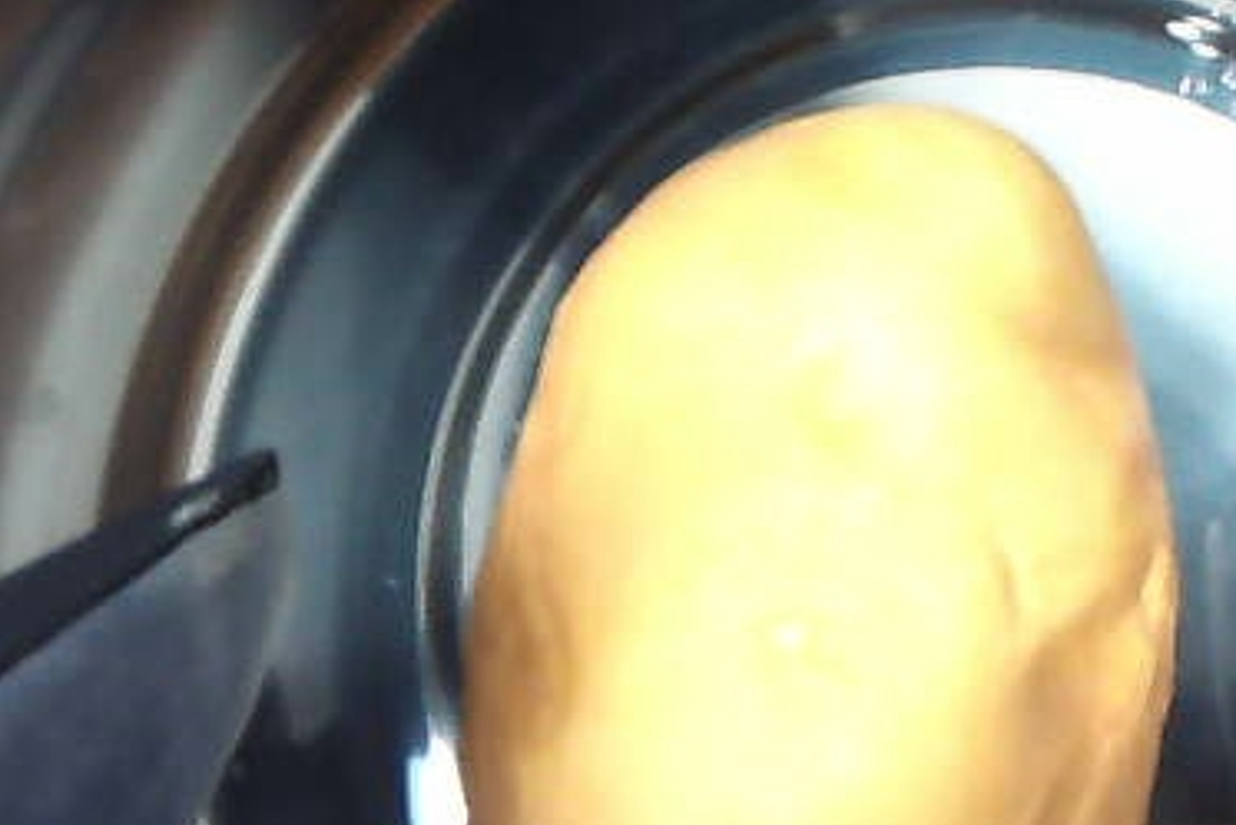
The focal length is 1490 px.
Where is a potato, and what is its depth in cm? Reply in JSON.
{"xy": [826, 591], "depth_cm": 9.6}
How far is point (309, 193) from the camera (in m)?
0.165
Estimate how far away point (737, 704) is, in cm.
9.3
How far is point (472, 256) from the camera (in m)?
0.179
